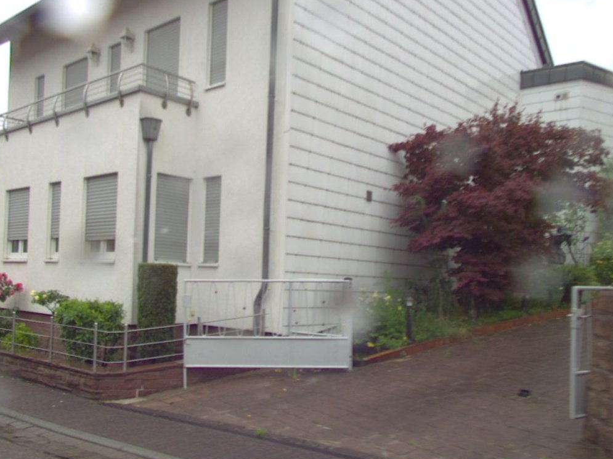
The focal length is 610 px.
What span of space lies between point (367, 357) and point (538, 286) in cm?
467

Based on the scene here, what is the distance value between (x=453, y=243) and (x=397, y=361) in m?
2.73

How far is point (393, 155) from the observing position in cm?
1171

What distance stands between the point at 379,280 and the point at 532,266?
2685 millimetres

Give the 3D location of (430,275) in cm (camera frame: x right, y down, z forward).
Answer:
(246, 91, 1265)

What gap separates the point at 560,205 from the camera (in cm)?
1175

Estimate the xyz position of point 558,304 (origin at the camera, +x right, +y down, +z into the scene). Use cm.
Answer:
(465, 137, 1194)

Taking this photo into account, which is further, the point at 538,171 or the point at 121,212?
the point at 538,171

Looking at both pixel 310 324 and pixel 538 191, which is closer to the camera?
pixel 310 324

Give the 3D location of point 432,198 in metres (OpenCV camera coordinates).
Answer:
(2.12, -0.50, 10.80)

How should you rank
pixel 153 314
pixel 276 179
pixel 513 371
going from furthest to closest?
1. pixel 276 179
2. pixel 153 314
3. pixel 513 371

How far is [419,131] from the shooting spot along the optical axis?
1244 centimetres

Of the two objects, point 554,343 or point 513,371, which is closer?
point 513,371

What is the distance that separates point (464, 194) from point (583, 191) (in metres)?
2.20

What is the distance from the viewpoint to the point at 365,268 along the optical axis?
35.5 feet

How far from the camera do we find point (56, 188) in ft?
37.3

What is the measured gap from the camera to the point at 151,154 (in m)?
9.86

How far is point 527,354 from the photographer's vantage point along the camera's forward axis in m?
8.95

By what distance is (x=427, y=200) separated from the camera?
1063cm

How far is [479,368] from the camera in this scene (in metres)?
8.23

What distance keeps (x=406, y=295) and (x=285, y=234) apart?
260cm

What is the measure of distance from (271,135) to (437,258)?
16.9ft

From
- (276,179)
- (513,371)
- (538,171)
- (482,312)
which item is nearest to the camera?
(513,371)
